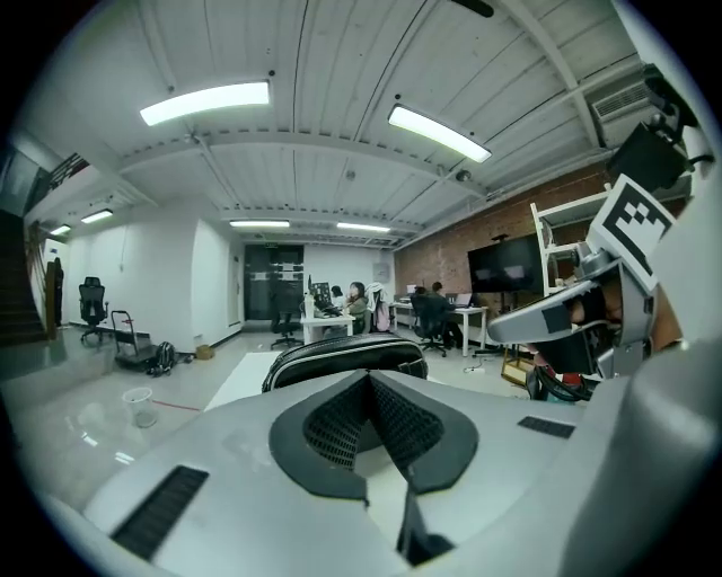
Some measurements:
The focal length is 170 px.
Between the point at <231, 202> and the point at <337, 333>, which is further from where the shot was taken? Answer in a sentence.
The point at <231, 202> is farther.
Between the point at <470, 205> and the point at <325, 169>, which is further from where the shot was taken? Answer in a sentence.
The point at <470, 205> is farther.
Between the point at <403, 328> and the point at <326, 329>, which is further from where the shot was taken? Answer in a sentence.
The point at <403, 328> is farther.
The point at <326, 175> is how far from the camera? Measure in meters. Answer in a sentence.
It's roughly 2.36 meters from the lens.
